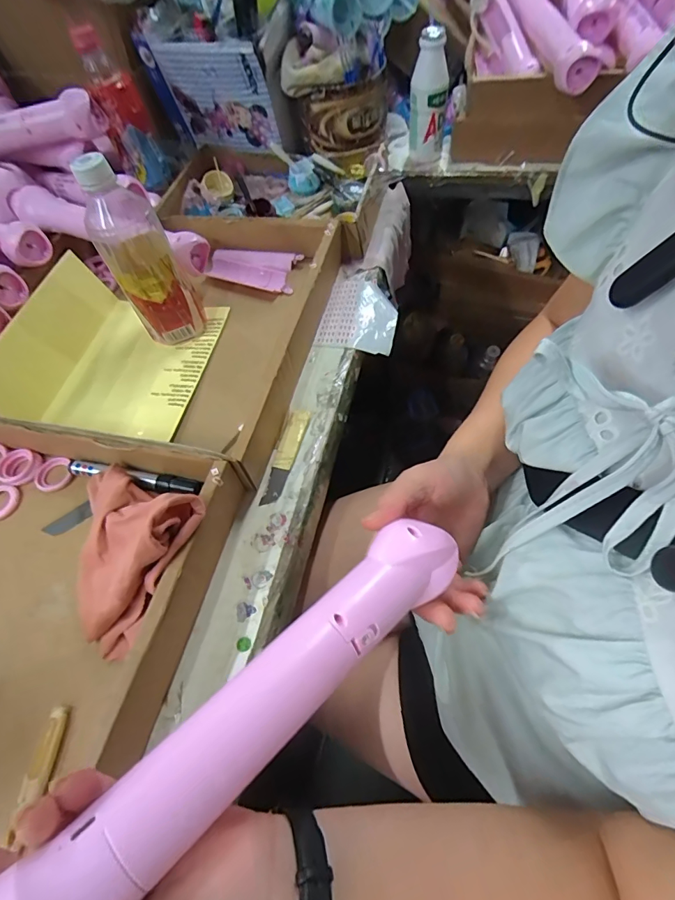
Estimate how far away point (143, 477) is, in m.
0.394
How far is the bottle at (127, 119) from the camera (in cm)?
56.2
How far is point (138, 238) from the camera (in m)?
0.409
